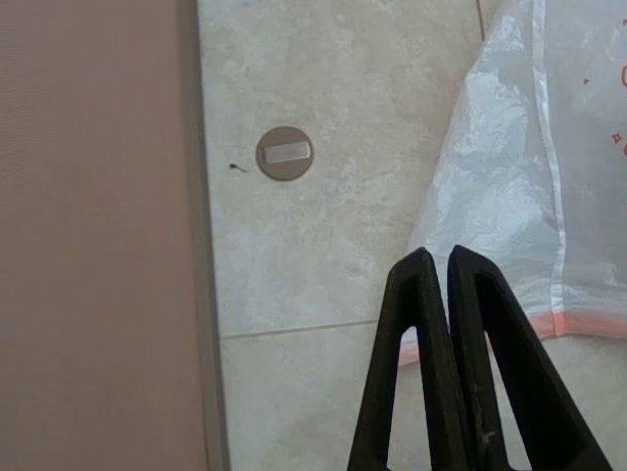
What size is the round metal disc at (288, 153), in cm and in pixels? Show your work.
Physical size: about 5.8 cm
Edges: (256, 153), (312, 153)
Apparent size = 312 - 256 = 56 px
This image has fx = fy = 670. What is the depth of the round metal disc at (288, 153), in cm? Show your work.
Depth = focal length * physical size / apparent size = 670 * 5.8 / 56 = 69.4 cm
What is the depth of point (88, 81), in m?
0.437
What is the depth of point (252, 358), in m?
0.650
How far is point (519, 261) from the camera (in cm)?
62.0
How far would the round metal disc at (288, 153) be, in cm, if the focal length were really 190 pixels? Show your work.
Depth = focal length * physical size / apparent size = 190 * 5.8 / 56 = 19.7 cm
